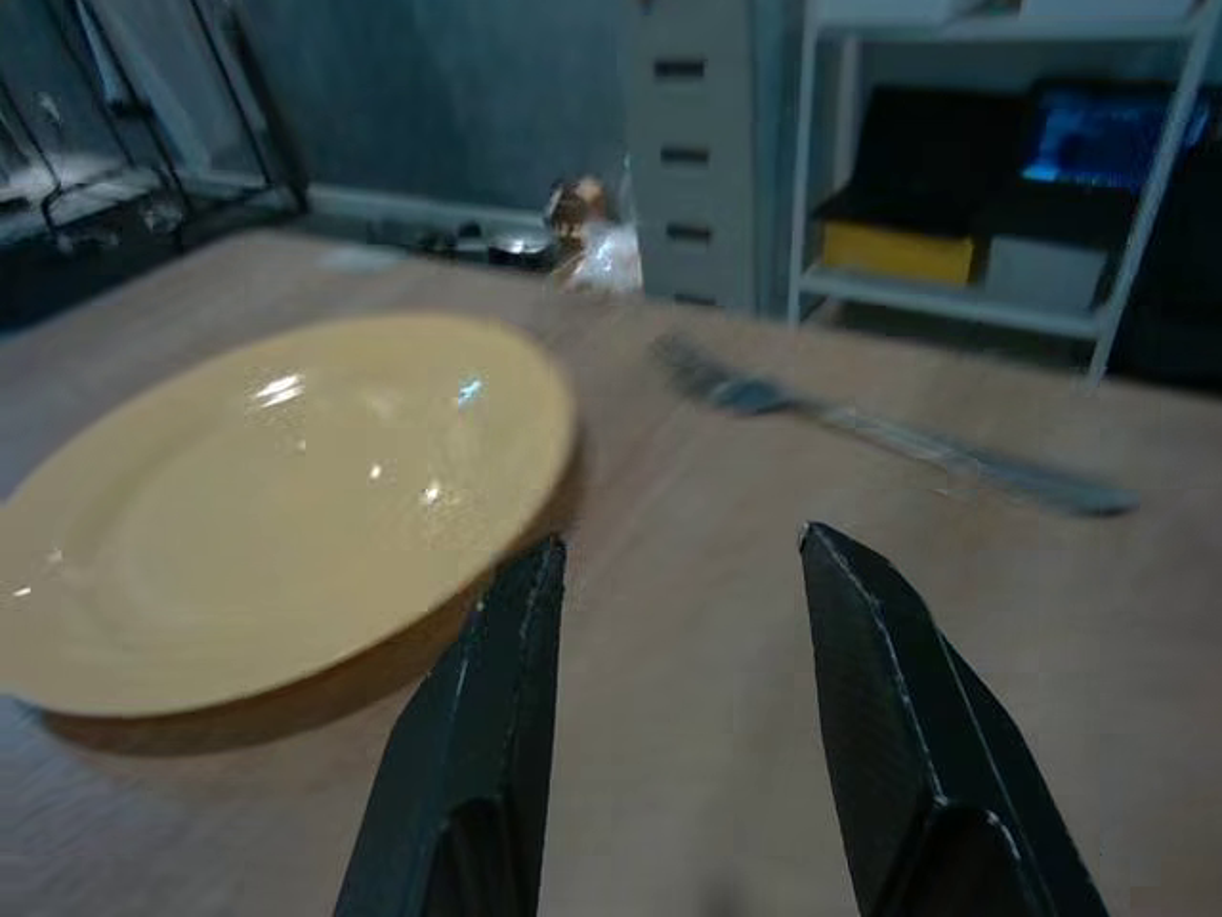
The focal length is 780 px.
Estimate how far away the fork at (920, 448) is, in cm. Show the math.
Actual size ≈ 16.0 cm
Edges: (659, 359), (1114, 515)
Size in pixels = √((1114 - 659)² + (515 - 359)²) = 481 px
Depth = focal length × actual size / size in pixels = 780 × 16.0 / 481 = 25.9 cm
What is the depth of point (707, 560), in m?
0.214
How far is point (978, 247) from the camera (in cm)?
128.2
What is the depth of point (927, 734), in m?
0.069
